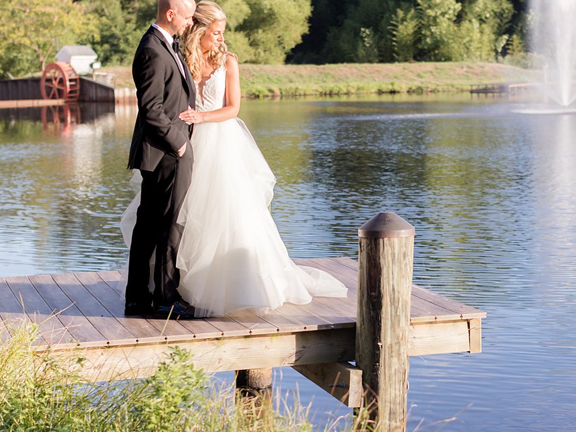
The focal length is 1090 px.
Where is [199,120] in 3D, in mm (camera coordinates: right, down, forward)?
(-508, -550, 6288)

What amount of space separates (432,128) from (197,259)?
24.6m

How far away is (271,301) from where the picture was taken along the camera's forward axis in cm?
630

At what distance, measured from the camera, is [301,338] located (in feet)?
19.9

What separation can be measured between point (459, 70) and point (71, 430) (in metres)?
55.8

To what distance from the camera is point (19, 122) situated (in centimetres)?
3673

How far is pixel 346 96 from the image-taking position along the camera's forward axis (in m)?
53.2

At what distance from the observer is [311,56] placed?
6891 cm

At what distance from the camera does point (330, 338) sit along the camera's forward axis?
20.0 ft

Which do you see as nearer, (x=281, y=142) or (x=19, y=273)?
(x=19, y=273)

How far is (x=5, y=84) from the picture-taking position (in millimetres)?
49947

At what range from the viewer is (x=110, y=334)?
5949mm

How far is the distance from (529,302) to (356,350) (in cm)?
470

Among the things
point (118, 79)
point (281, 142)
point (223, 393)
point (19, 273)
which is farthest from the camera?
point (118, 79)

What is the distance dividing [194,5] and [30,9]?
47177 mm

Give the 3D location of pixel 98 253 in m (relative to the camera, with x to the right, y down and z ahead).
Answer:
(-2.24, 0.44, 13.14)

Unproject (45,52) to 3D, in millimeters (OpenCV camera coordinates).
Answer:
(-11504, -7795, 52673)

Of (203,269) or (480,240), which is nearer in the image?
(203,269)

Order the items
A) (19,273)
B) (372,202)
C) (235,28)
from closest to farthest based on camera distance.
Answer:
(19,273), (372,202), (235,28)

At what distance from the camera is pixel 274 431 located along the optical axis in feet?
16.0

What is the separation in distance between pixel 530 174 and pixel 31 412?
1543 centimetres

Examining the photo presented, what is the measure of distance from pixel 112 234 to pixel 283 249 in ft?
26.8

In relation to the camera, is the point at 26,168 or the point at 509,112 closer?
the point at 26,168
